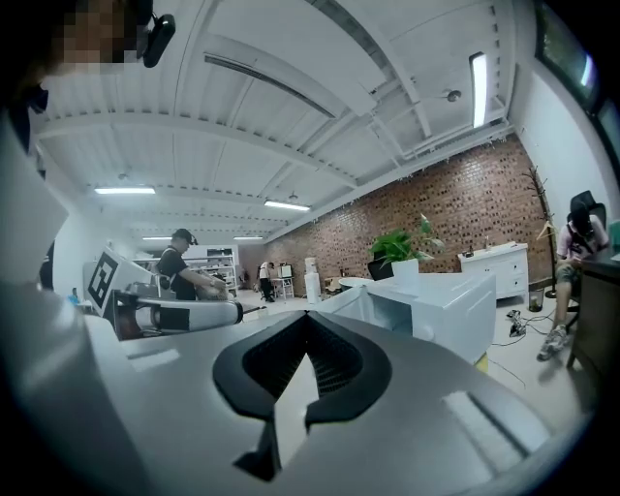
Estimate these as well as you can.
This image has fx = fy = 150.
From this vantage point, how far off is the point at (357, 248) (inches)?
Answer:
131.4 in from the camera.
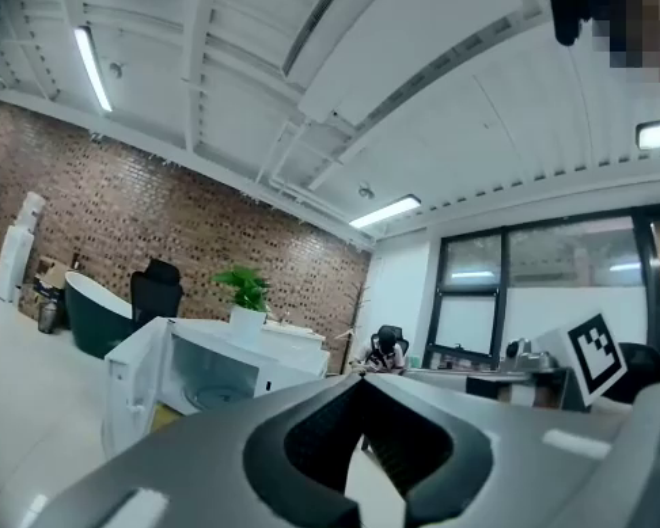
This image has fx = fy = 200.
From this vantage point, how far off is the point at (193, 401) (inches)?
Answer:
19.7 in from the camera.
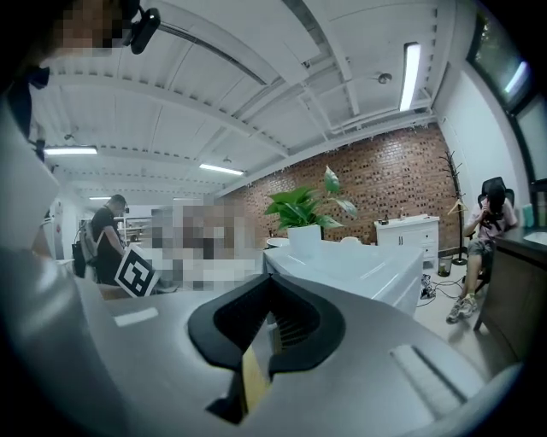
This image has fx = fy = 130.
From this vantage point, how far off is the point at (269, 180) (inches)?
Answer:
142.2 in from the camera.
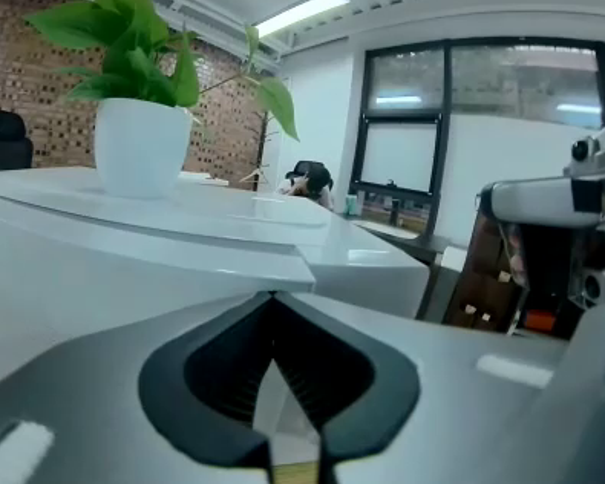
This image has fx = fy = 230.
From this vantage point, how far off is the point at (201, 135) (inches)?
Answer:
95.6 in from the camera.
